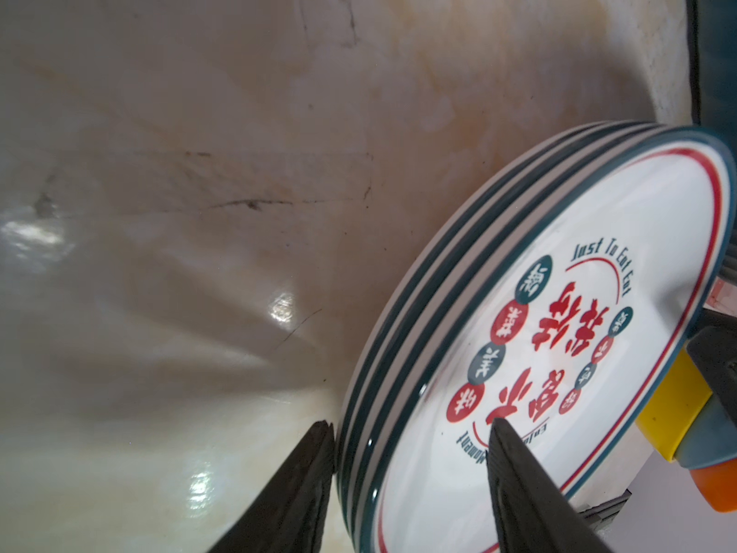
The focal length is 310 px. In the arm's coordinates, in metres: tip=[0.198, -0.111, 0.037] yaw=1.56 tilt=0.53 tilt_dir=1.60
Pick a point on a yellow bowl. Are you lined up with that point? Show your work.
Yellow bowl: pixel (669, 402)
Going straight down, the gripper lands at: (361, 372)
Offset right in the picture ≈ 0.231 m
Offset up in the picture ≈ -0.106 m
Picture right, in the arm's axes = (cos(yaw), sin(yaw)) = (cos(1.56), sin(1.56)) = (0.011, 1.000)
Picture up, in the arm's axes = (-sin(yaw), cos(yaw)) = (-1.000, 0.011)
Move = offset right × picture right + offset up × picture up = 0.231 × (0.011, 1.000) + (-0.106) × (-1.000, 0.011) = (0.109, 0.230) m
Target = tip + move = (0.198, -0.111) + (0.109, 0.230) = (0.307, 0.119) m
Length of the move = √(0.109² + 0.230²) = 0.255 m
Lined up (within 0.02 m)? 0.255 ≥ 0.02, so no
